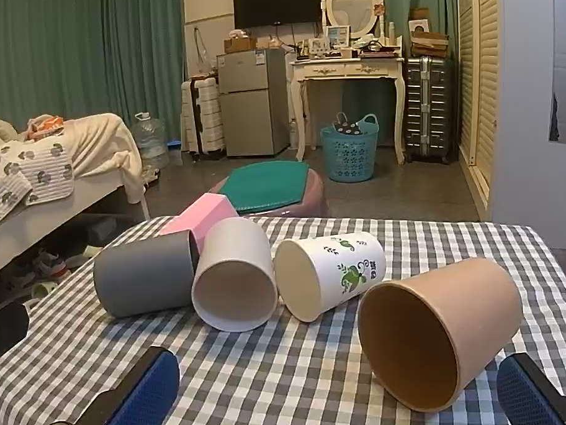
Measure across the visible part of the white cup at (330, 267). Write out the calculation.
Real size ~ 5.8 cm
Edges: (327, 236), (334, 307)
Apparent size = sqrt((334 - 327)**2 + (307 - 236)**2) = 71 px
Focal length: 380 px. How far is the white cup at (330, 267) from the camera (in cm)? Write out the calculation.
Distance from the camera = focal length * real size / apparent size = 380 * 5.8 / 71 = 31.0 cm
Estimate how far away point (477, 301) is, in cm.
21.8
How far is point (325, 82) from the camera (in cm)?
259.8
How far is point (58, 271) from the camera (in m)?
1.275
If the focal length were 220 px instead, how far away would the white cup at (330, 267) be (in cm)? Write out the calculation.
Distance from the camera = focal length * real size / apparent size = 220 * 5.8 / 71 = 18.0 cm
